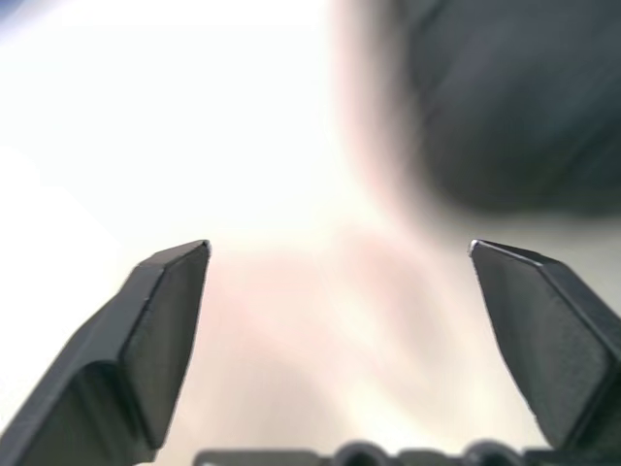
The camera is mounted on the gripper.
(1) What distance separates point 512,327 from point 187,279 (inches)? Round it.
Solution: Somewhere around 3 inches.
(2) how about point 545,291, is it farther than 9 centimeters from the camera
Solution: no
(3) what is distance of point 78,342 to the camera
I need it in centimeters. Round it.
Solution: Looks like 6 centimeters.
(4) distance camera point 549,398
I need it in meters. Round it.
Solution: It's 0.07 meters away.
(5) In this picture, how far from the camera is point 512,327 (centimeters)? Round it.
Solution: That's 8 centimeters.
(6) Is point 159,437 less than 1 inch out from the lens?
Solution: no
